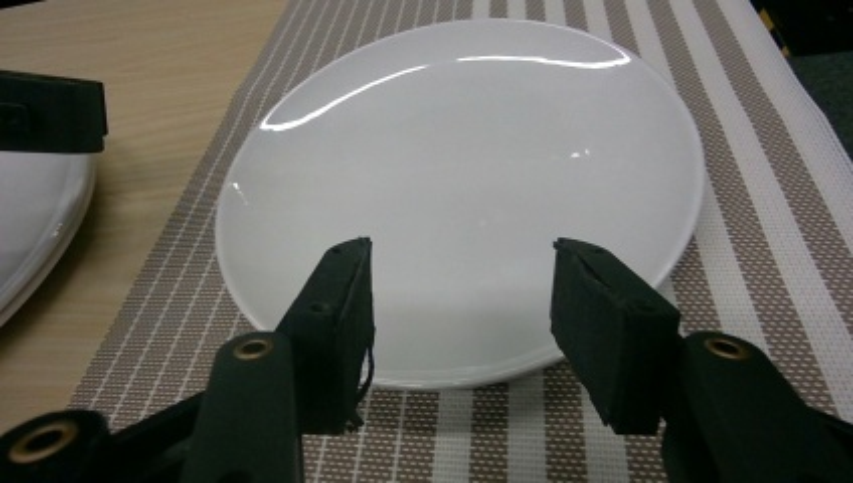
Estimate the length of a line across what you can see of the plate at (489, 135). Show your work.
Physical span ≈ 19.2 cm
Opposite edges: (226, 282), (693, 126)
Span in the image = √((693 − 226)² + (282 − 126)²) = 492 px
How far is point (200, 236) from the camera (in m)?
0.215
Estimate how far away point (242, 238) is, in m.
0.188
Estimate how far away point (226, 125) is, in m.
0.267
